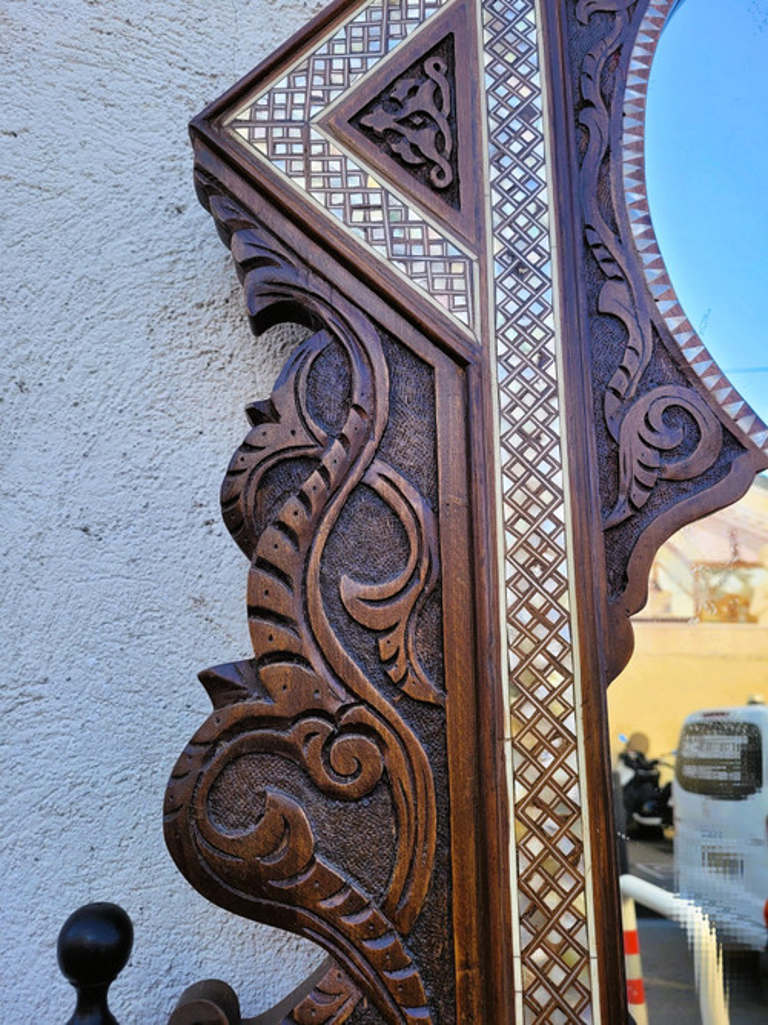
### Am I right that the carved knotwork medallion at (x=418, y=117) is wider than 15cm?
A. Yes
B. No
B.

### What's the overall length of the carved leaf motif at (x=403, y=587)?
A. 6cm
B. 3cm
C. 2cm
D. 13cm
D.

### Give me the width of the carved leaf motif at (x=403, y=587), please.
A. 11cm
B. 21cm
C. 5cm
D. 3cm
C.

